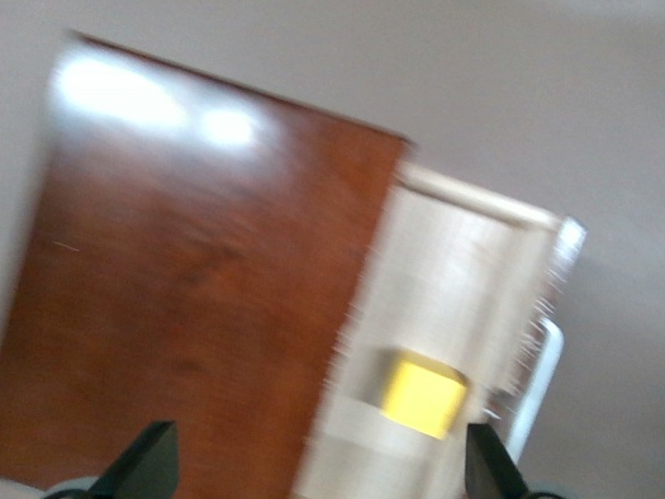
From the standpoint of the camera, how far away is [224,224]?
355mm

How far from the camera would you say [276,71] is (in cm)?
56.0

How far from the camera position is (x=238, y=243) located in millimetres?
355

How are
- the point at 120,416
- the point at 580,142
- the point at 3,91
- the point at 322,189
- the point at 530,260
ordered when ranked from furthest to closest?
the point at 3,91, the point at 580,142, the point at 530,260, the point at 120,416, the point at 322,189

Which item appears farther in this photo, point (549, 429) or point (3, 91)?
point (3, 91)

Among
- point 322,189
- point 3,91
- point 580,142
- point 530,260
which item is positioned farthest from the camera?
point 3,91

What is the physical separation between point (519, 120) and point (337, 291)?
0.33 meters

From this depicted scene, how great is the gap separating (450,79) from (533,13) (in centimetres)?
11.4

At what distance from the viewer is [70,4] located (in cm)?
58.2

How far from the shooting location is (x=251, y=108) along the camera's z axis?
13.77 inches

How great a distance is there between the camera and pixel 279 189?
35.0cm

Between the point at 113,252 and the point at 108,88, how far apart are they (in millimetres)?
119

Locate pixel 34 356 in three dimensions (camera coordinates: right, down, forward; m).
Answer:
(-0.225, 0.081, 0.376)

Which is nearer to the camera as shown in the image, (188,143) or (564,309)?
(188,143)

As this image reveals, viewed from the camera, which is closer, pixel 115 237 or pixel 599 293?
pixel 115 237

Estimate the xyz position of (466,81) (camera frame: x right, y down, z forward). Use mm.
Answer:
(148, -185, 540)

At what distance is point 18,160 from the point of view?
23.53 inches

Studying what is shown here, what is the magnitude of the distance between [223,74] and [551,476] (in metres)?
0.60

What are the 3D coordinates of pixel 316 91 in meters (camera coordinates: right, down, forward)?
(-0.018, -0.177, 0.556)

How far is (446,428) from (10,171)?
0.57 meters

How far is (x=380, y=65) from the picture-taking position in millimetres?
548

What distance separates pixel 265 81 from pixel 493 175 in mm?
277

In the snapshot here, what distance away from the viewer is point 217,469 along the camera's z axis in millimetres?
363
